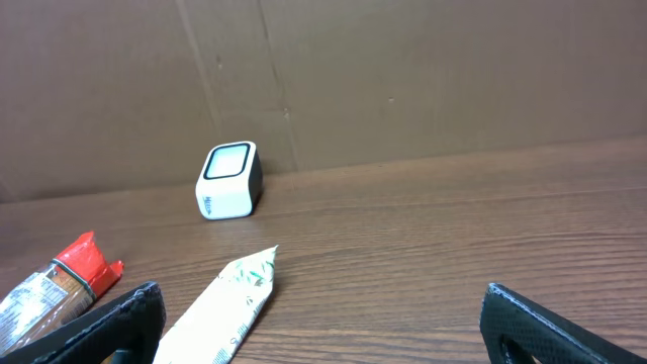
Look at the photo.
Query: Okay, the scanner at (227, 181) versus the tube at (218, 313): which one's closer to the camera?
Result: That's the tube.
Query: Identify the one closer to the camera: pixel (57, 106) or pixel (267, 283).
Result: pixel (267, 283)
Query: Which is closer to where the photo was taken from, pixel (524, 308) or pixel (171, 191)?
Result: The closer one is pixel (524, 308).
